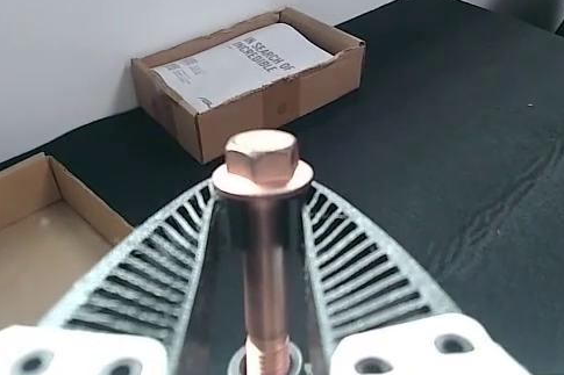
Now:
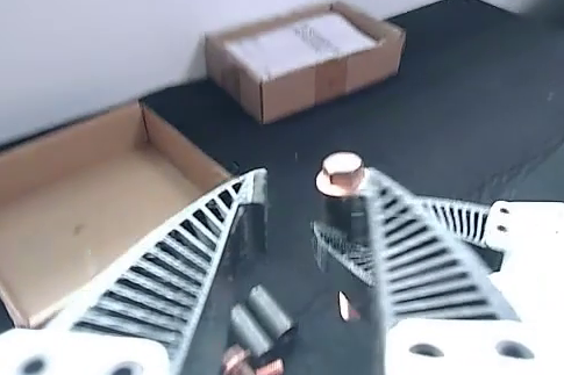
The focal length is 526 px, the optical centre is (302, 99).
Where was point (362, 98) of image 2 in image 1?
[320, 120]
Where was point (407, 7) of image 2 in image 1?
[367, 7]
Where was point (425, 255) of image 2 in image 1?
on the gripper
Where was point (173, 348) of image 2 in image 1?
on the gripper
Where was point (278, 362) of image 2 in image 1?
out of view
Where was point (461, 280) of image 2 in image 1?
on the gripper
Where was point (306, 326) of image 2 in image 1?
out of view
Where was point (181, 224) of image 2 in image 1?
on the gripper
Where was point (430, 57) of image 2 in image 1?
[395, 65]
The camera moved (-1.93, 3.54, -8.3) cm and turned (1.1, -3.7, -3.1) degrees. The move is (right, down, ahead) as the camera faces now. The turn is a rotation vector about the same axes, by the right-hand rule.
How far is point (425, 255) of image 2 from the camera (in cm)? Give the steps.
Match in image 1: it moves with the camera, so can't triangulate
Estimated depth ≈ 9.2 cm
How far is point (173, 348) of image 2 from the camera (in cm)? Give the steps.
Match in image 1: it moves with the camera, so can't triangulate
Estimated depth ≈ 7.8 cm
